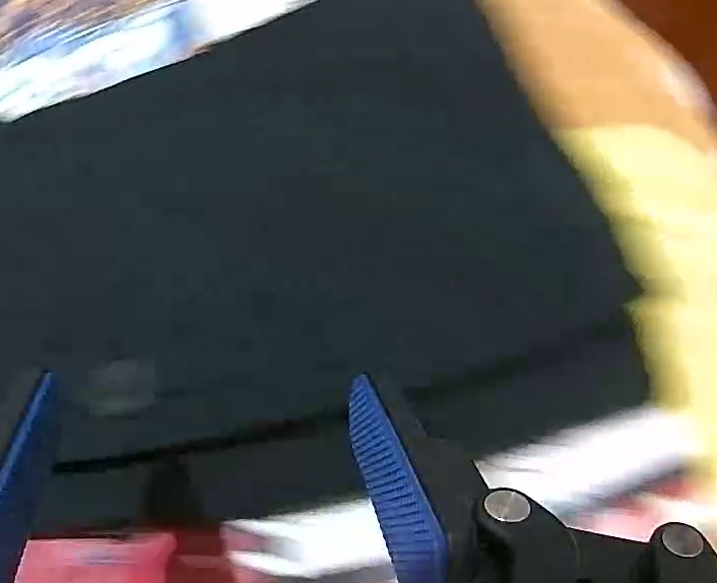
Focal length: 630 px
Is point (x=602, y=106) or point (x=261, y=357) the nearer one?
Point (x=261, y=357).
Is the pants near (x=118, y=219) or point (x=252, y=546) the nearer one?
Point (x=252, y=546).
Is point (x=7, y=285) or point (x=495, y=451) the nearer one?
Point (x=495, y=451).
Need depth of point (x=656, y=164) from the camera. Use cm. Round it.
21 cm.
